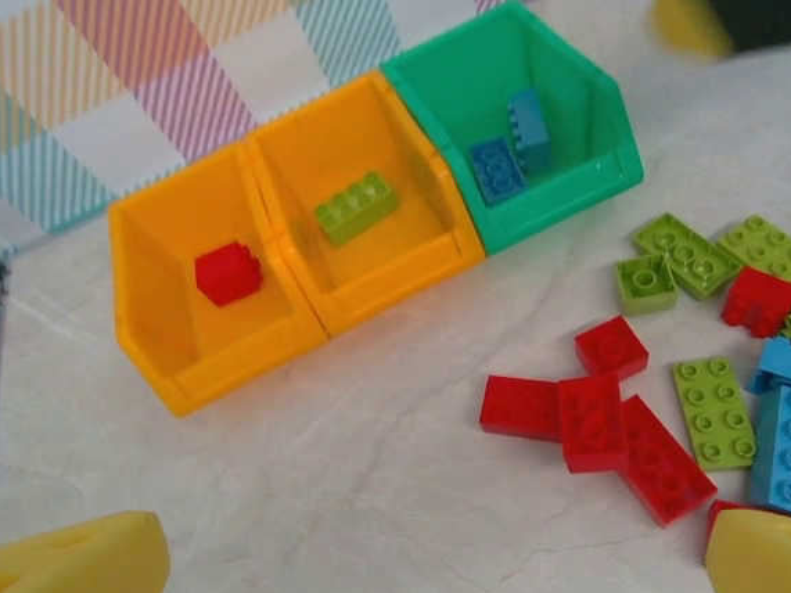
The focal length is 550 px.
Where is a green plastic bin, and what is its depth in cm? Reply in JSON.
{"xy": [457, 82], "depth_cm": 44.9}
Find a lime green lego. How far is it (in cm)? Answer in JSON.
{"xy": [709, 394], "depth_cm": 30.6}
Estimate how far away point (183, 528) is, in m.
0.360
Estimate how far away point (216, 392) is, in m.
0.373
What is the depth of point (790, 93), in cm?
40.8
